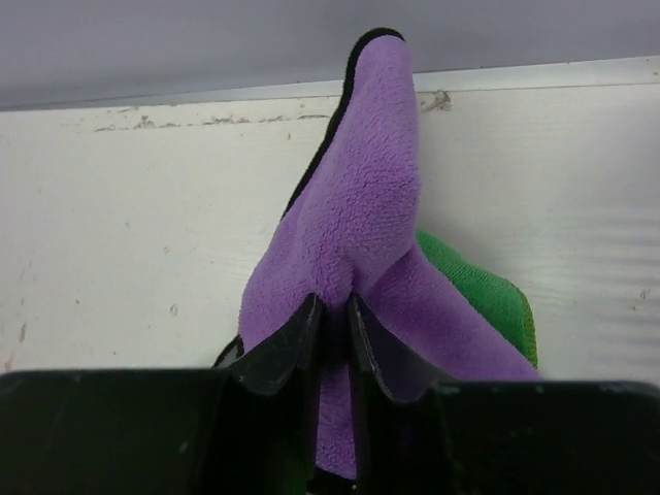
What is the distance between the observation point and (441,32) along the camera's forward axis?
0.23 meters

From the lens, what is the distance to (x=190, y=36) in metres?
0.25

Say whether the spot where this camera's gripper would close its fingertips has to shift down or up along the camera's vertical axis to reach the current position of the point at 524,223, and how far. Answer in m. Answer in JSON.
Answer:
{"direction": "up", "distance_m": 0.036}

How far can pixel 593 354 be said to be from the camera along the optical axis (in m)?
0.22

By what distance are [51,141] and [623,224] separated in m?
0.44

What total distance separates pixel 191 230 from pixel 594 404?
11.84 inches

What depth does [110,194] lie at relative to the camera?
1.074 ft

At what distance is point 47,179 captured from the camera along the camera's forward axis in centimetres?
35.0

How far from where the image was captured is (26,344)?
1.139 ft

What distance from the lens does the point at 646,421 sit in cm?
3.2

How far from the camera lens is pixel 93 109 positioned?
1.109 ft

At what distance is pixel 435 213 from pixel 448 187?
1.8 cm

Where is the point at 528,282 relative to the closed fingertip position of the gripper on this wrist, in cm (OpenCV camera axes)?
(11.0, -0.2, 8.1)

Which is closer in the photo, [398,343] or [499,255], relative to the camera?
[398,343]

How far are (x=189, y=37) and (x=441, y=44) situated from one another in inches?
6.11

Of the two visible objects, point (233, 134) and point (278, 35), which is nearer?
point (278, 35)

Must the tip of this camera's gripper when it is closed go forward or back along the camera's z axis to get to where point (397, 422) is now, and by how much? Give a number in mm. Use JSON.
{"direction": "back", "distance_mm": 101}

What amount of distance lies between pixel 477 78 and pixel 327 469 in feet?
0.76

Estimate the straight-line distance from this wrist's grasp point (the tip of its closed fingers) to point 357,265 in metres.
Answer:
0.02

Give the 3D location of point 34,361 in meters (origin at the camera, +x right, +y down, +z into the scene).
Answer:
(-0.260, 0.092, 0.343)

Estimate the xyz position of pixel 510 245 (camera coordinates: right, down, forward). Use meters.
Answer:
(0.100, -0.005, 0.235)

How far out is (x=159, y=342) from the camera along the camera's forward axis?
0.30 m

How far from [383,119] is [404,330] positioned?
0.249 feet

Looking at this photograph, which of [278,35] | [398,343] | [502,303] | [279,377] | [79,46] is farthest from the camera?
[79,46]

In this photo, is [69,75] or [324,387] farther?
[69,75]

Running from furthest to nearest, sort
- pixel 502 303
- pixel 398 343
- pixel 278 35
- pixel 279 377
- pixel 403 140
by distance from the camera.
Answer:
pixel 278 35 → pixel 502 303 → pixel 403 140 → pixel 398 343 → pixel 279 377

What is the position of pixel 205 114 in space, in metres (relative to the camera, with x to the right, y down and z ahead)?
(-0.100, -0.105, 0.304)
